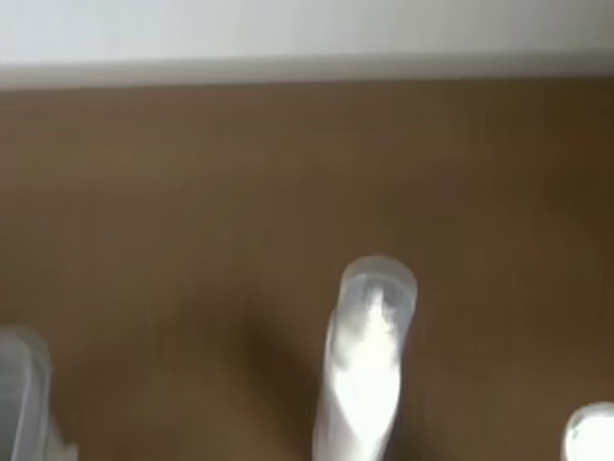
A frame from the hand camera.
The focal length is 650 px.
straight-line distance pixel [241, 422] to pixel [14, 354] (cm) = 13.7
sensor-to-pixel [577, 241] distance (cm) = 47.7
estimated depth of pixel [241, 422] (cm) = 36.1
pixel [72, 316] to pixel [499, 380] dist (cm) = 26.9
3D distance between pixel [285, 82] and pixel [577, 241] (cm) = 28.7
